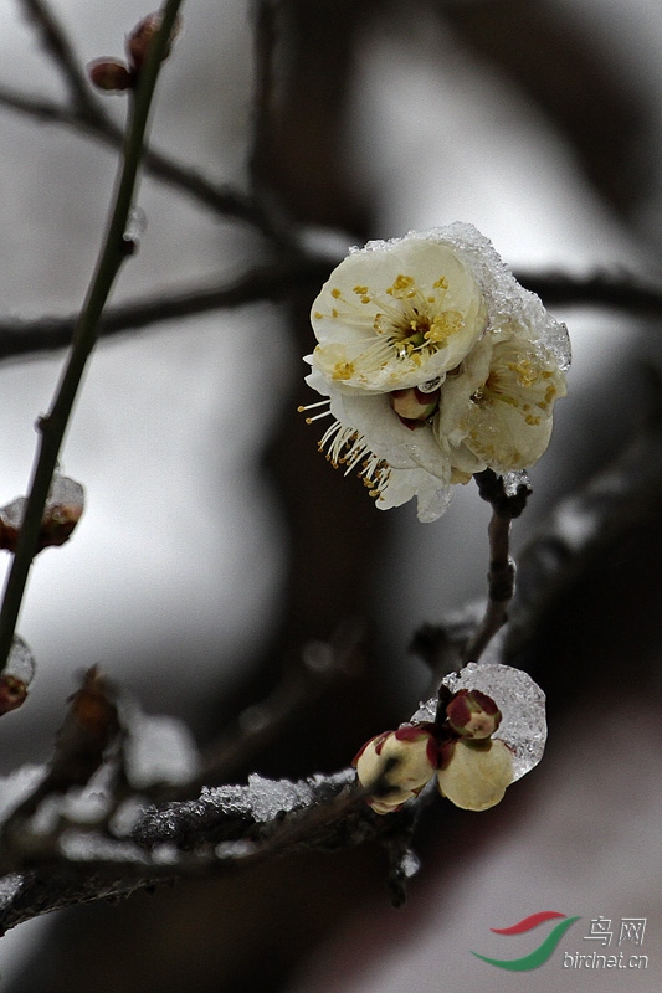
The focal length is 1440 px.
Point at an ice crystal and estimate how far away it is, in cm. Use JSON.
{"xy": [511, 706], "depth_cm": 16.2}
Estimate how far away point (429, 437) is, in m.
0.154
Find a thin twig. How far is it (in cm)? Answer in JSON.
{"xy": [497, 559], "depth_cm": 16.5}
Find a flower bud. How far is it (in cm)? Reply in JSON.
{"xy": [396, 766], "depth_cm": 14.4}
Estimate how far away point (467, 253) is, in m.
0.153
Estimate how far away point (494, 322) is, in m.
0.151
